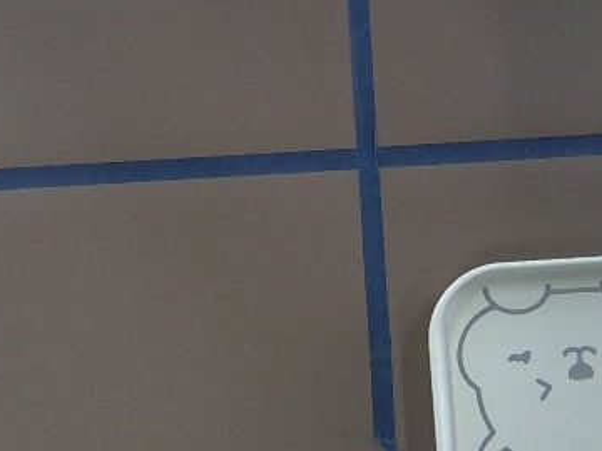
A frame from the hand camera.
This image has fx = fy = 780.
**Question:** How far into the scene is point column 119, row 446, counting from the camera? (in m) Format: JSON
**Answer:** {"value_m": 0.35}

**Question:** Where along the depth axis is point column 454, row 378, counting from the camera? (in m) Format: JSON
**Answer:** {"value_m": 0.36}

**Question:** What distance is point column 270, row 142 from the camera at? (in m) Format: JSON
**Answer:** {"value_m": 0.36}

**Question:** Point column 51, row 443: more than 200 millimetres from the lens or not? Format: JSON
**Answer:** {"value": true}

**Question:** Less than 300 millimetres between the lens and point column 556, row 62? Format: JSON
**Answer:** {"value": false}

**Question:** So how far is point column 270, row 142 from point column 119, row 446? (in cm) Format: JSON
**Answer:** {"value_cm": 16}

